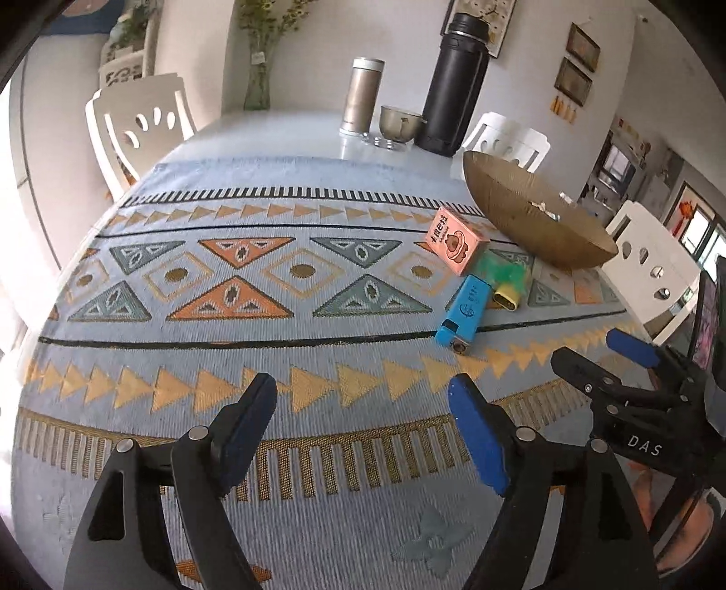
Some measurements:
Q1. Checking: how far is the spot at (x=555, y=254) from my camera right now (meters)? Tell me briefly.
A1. The camera is separated from the spot at (x=555, y=254) by 0.258 meters.

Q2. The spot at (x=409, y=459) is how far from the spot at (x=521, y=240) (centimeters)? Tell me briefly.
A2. Measured point to point, the spot at (x=521, y=240) and the spot at (x=409, y=459) are 27.3 centimeters apart.

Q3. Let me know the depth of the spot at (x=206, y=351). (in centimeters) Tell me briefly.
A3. The depth of the spot at (x=206, y=351) is 14.1 centimeters.

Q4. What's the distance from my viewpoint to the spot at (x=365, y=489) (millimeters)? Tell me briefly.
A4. The depth of the spot at (x=365, y=489) is 109 millimeters.

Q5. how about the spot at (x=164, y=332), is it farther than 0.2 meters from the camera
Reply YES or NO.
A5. NO.

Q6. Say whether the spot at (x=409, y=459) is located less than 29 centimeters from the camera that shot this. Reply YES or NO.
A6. YES.

